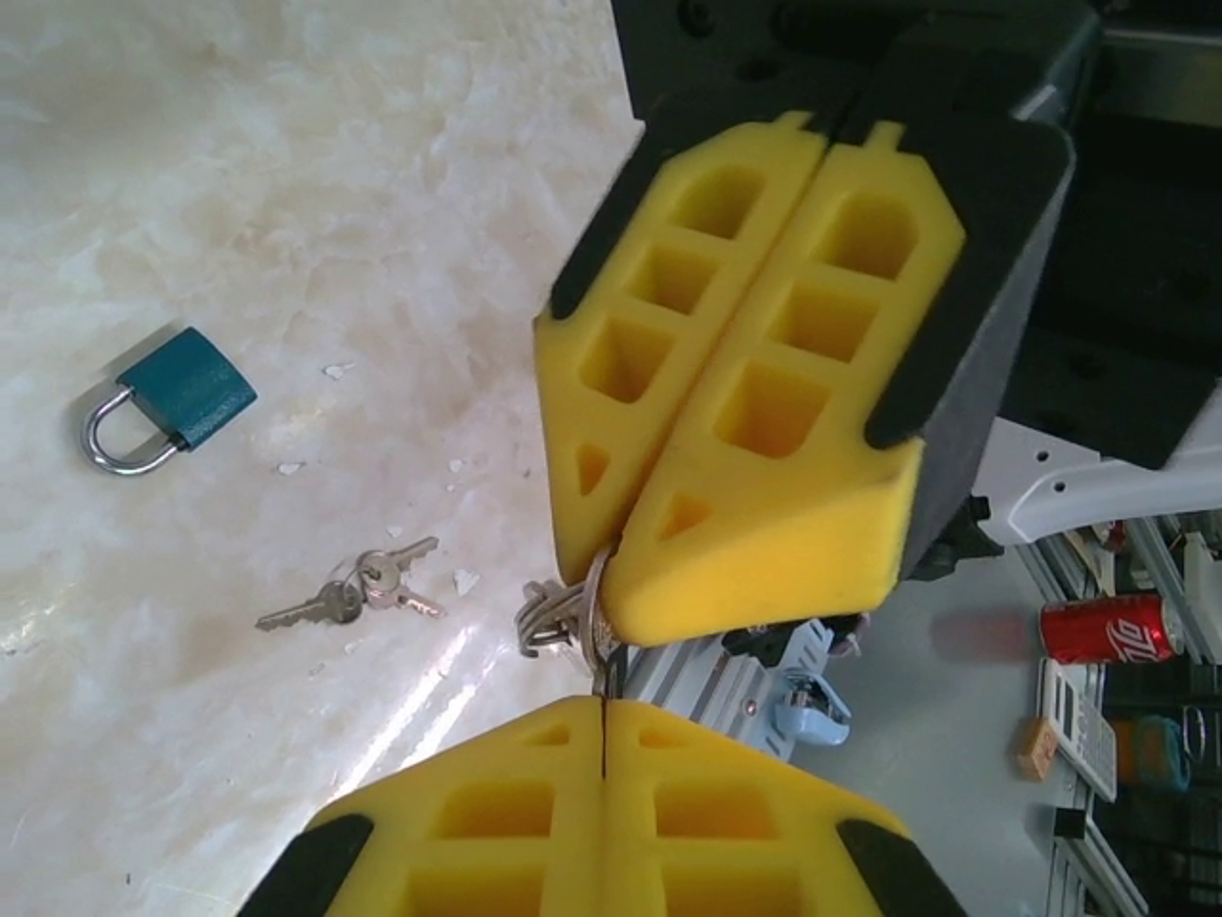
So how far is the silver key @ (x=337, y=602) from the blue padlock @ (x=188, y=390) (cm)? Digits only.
10.4
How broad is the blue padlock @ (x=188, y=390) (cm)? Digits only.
3.6
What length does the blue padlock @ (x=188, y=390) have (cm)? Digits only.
6.0
